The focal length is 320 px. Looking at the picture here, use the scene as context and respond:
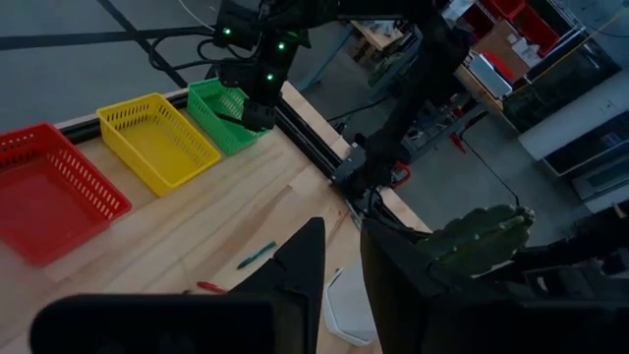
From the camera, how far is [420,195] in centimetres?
278.8

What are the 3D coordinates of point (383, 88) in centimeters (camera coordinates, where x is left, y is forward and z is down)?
(-68.1, 322.4, -93.3)

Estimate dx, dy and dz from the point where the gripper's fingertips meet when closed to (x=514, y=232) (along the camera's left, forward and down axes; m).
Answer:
(-0.207, 0.237, 0.039)

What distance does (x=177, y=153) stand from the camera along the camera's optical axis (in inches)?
21.43

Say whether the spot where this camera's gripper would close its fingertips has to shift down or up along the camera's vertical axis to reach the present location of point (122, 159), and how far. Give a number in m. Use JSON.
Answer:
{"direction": "up", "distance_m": 0.050}

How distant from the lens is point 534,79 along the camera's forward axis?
469.5cm

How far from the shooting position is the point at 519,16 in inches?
134.08

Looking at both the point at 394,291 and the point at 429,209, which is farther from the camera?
the point at 429,209

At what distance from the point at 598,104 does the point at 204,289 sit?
232.05 inches

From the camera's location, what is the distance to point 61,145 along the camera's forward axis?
39.7cm

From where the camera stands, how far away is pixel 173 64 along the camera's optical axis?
186.1cm

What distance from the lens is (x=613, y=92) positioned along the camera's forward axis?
433.6 cm

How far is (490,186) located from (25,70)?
4.364m

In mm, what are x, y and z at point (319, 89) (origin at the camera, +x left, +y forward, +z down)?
(-28, 2717, -768)

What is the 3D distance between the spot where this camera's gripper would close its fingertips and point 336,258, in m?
0.551

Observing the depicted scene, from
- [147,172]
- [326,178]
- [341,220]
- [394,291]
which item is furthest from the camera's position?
[326,178]

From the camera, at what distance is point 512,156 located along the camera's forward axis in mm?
5180

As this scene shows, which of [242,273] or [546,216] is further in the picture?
[546,216]

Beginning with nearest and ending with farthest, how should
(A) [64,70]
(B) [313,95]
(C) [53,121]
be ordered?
(C) [53,121]
(A) [64,70]
(B) [313,95]

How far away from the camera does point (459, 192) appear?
10.932 feet

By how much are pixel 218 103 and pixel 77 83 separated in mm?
1160

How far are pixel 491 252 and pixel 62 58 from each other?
1.840 metres

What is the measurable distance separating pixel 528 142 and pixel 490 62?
3.604 m

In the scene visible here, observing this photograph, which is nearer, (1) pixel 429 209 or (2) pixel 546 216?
(1) pixel 429 209

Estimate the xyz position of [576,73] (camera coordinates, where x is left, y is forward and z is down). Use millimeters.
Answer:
(-3743, 4534, -1538)

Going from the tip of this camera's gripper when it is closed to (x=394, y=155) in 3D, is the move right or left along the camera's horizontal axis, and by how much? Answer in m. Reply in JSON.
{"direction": "right", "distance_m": 0.157}

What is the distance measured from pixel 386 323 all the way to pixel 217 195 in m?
0.512
